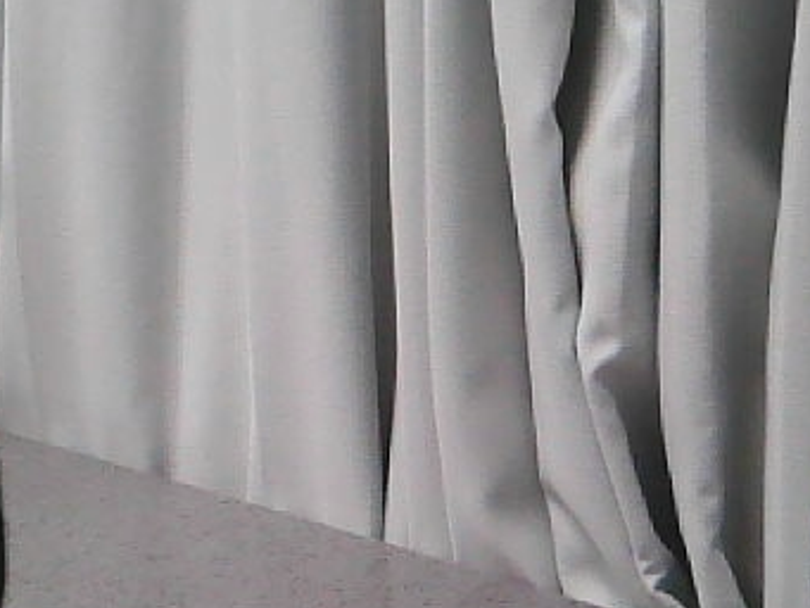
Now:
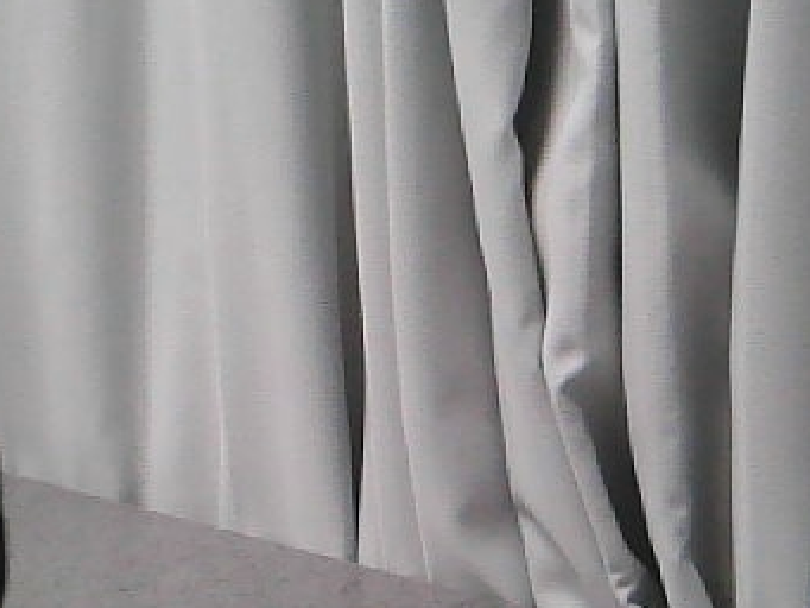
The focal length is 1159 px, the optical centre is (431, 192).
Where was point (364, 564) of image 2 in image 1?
[390, 542]
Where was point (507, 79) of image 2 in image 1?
[548, 62]
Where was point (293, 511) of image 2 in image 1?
[321, 487]
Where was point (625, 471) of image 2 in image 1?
[657, 459]
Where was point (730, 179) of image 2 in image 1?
[773, 169]
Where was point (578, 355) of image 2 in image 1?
[613, 340]
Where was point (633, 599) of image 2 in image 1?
[660, 587]
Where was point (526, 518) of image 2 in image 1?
[554, 502]
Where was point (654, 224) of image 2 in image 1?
[694, 212]
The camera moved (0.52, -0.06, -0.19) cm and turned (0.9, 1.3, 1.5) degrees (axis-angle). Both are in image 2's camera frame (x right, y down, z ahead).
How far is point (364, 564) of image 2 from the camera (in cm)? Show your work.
Same point in image 1: (390, 542)
Lens distortion: small
Corrected for the turn = (390, 542) rotated by (-0.9, -1.3, -1.5) degrees = (373, 564)
Shift in x = 373 − 364 = 9 px, too small to triangulate
Estimated depth ≈ 67.7 cm
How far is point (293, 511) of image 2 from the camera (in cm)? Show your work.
Same point in image 1: (321, 487)
Lens distortion: small
Corrected for the turn = (321, 487) rotated by (-0.9, -1.3, -1.5) degrees = (302, 510)
Shift in x = 302 − 293 = 9 px, too small to triangulate
Estimated depth ≈ 70.7 cm
